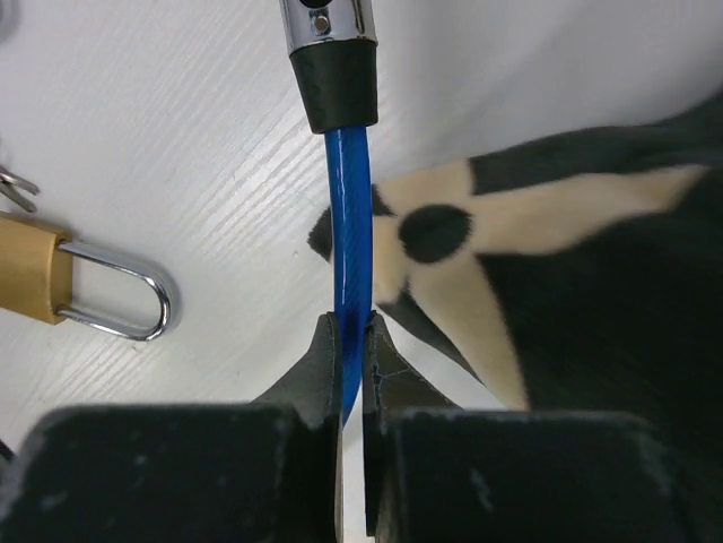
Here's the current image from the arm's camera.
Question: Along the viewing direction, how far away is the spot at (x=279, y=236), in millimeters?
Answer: Approx. 220 millimeters.

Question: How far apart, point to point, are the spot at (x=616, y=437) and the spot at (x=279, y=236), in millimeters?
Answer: Approx. 199 millimeters.

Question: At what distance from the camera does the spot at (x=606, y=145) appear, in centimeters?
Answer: Approx. 14.9 centimeters.

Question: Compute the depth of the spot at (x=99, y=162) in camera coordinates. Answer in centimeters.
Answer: Approx. 22.9 centimeters.

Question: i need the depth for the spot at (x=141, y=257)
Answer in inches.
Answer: Approx. 9.5 inches.

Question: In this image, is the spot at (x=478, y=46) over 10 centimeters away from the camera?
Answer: Yep.

